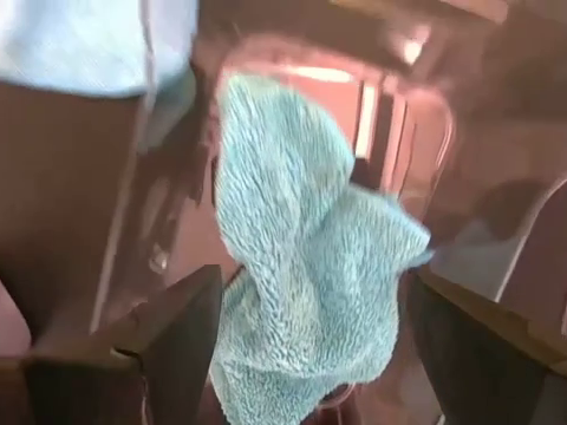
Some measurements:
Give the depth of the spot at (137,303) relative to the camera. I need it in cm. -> About 26.1 cm.
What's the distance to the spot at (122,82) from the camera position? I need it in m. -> Around 0.225 m.
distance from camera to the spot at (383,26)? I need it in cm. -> Roughly 22.8 cm from the viewpoint.
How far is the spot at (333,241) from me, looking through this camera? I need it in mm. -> Somewhere near 191 mm.
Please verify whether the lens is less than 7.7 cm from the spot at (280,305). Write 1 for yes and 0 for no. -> 0
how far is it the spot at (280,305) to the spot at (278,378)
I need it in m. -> ~0.051 m
